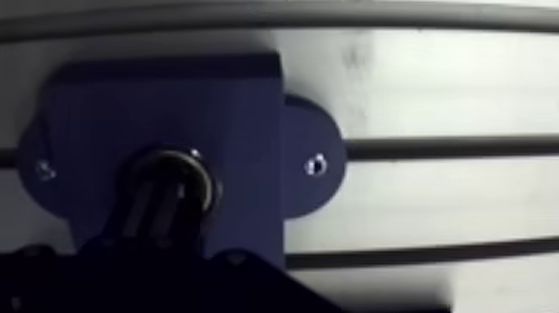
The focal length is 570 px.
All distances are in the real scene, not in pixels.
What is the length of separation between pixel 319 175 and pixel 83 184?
0.080m

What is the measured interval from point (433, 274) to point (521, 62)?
0.318ft

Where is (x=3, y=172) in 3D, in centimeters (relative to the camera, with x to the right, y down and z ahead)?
(-10.8, 0.7, 20.2)

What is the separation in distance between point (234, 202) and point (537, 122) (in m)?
0.117

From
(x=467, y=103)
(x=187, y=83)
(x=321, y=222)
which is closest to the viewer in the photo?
(x=187, y=83)

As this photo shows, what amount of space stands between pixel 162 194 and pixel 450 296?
5.64 inches

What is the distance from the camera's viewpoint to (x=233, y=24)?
184 millimetres

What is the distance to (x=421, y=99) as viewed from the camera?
0.636ft

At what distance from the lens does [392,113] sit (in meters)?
0.196

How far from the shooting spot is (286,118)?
186 mm

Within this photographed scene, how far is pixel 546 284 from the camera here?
0.785 feet

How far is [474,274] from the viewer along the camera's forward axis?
9.18 inches

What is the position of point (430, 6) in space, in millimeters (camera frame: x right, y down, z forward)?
(52, -51, 183)

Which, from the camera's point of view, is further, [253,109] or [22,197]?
[22,197]

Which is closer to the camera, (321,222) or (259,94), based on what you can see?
(259,94)

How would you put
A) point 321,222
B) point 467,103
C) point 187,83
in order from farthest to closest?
point 321,222
point 467,103
point 187,83

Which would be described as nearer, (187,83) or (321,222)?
(187,83)

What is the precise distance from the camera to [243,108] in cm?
16.9

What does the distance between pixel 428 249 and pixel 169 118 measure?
12.6 cm

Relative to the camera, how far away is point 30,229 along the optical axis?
21.4cm

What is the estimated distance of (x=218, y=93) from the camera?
16.7cm

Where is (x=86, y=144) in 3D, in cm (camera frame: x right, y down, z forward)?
(-6.1, -0.4, 17.2)

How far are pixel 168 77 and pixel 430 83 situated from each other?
0.089 metres
